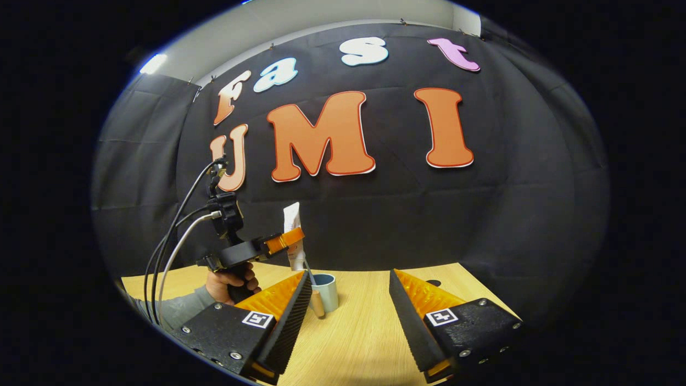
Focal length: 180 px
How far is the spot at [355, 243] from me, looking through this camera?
Around 0.564 meters.

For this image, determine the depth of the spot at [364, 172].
Around 0.518 meters.

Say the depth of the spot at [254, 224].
Around 0.669 meters.

